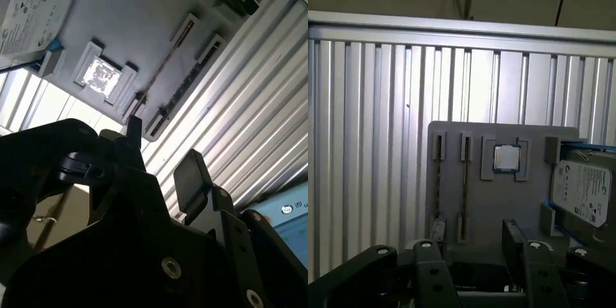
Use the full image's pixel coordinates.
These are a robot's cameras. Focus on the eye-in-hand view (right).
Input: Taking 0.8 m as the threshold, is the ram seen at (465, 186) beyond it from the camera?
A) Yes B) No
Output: B) No
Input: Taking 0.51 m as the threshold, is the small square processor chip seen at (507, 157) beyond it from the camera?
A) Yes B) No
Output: B) No
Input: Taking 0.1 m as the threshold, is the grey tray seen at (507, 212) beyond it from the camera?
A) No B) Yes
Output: B) Yes
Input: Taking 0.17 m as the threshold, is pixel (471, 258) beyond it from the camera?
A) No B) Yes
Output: B) Yes
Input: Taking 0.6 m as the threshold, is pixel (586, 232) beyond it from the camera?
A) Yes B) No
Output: B) No
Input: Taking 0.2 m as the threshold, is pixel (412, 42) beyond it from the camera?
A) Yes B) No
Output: A) Yes
